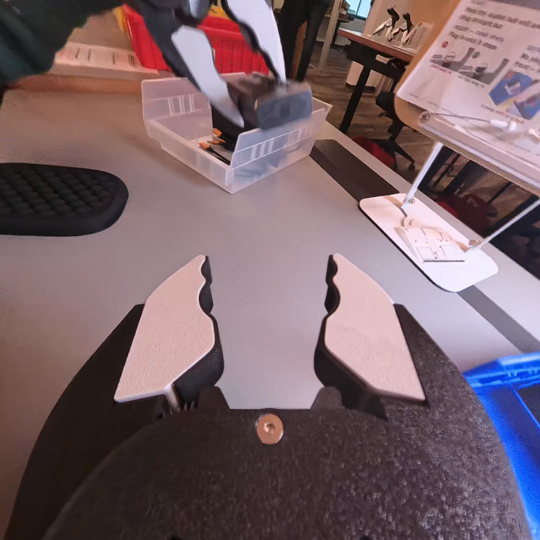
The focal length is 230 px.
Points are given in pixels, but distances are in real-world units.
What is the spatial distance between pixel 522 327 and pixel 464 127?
0.938ft

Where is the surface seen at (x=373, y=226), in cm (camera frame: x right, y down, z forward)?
(18.6, -7.9, 40.7)

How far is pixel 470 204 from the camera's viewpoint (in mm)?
1568

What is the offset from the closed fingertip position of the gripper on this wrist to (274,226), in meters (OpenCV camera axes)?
(0.008, -0.060, 0.213)

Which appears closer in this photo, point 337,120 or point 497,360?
point 497,360

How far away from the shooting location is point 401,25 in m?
1.78

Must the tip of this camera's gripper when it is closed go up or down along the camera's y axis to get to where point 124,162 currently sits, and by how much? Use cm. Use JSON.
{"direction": "up", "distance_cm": 17.7}

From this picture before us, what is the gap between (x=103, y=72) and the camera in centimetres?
55.0

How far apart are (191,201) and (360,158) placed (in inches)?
17.96

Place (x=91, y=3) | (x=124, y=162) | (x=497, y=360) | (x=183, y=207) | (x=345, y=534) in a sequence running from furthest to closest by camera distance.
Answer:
(x=124, y=162) > (x=183, y=207) > (x=91, y=3) > (x=497, y=360) > (x=345, y=534)

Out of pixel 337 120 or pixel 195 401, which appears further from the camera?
pixel 337 120

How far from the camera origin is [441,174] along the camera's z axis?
223.4 centimetres

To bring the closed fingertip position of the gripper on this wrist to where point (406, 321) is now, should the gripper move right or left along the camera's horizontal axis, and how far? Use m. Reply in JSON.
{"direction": "right", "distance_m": 0.050}

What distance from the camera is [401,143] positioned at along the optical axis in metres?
2.96

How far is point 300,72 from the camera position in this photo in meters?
3.22

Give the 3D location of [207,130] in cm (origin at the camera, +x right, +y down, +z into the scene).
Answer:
(-13.7, -30.5, 49.7)

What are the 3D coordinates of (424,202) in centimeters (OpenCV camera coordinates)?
(33.8, -14.7, 49.6)

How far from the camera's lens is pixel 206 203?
0.36 metres

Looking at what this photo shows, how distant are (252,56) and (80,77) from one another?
47.9 cm

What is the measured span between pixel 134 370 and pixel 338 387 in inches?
2.40

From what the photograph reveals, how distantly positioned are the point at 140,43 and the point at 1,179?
1.838ft

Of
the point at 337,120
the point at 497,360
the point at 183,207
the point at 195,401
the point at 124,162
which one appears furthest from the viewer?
the point at 337,120

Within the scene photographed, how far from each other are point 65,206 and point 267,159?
0.986 feet

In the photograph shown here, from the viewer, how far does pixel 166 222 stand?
0.32 meters

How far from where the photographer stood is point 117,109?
0.50 metres

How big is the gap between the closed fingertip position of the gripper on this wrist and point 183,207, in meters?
0.26

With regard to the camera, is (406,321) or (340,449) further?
(406,321)
